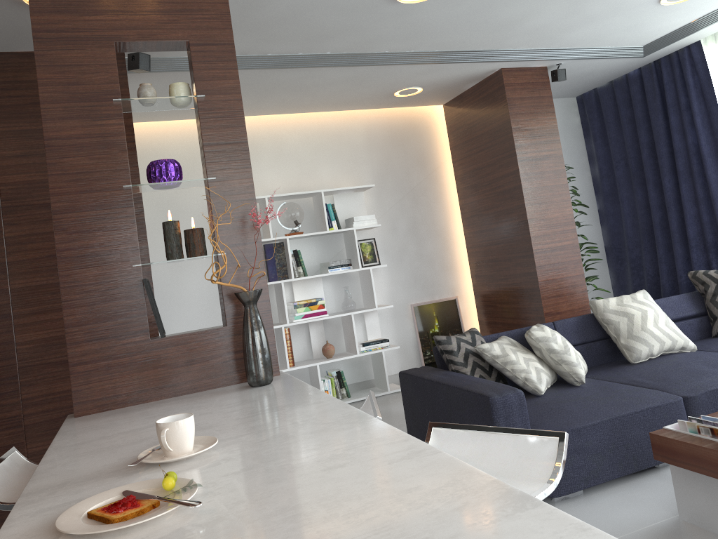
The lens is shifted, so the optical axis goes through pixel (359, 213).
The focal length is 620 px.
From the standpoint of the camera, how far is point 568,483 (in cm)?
264

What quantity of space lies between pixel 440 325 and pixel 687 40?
324cm

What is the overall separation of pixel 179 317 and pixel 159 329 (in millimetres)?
3006

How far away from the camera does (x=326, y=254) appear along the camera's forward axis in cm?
559

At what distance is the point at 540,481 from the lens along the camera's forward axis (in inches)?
50.7

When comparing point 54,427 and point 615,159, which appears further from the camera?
point 615,159

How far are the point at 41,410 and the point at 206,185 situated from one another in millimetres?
1707

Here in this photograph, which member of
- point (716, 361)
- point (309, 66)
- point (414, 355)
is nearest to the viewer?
point (716, 361)

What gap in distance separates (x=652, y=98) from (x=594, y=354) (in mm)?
2943

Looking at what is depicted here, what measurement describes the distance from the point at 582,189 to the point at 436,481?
594 cm

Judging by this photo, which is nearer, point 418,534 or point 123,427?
point 418,534

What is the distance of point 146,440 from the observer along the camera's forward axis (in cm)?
164

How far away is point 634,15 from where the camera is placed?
4.30m

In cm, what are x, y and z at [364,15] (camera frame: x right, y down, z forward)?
(3, -115, 359)

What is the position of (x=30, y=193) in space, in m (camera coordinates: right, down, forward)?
(-1.75, -0.11, 3.30)

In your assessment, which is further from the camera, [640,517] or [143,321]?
[640,517]

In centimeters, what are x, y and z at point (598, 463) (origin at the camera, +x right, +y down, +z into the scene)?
(105, 109, 271)

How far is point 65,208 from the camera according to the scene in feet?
7.23

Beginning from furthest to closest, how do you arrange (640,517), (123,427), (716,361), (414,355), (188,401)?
1. (414,355)
2. (716,361)
3. (640,517)
4. (188,401)
5. (123,427)

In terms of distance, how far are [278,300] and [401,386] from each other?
2.01 metres

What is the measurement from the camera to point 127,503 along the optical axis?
1.09 metres

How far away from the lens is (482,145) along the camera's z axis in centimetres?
548

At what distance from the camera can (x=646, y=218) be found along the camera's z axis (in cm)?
594
